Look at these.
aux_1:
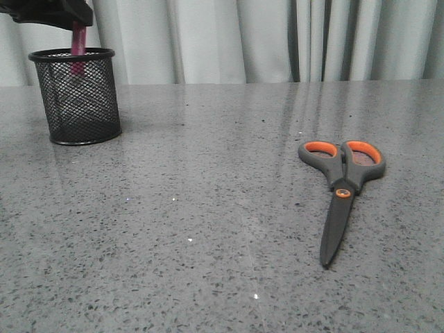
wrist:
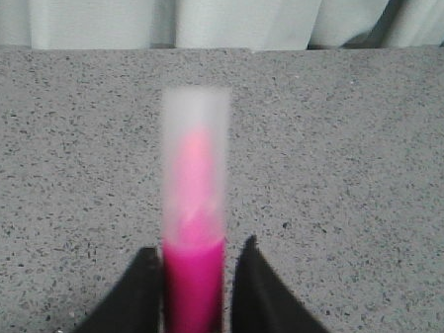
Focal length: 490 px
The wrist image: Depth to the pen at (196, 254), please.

Approximately 10.5 cm.

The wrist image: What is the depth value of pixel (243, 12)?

Approximately 38.5 cm.

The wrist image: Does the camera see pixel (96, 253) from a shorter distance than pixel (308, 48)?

Yes.

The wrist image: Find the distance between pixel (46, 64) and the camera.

Approximately 34.6 cm.

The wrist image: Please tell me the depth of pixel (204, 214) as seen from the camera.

Approximately 10.4 cm.

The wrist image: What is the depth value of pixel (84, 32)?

Approximately 35.2 cm.

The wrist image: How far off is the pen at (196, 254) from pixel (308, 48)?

Approximately 43.6 cm.

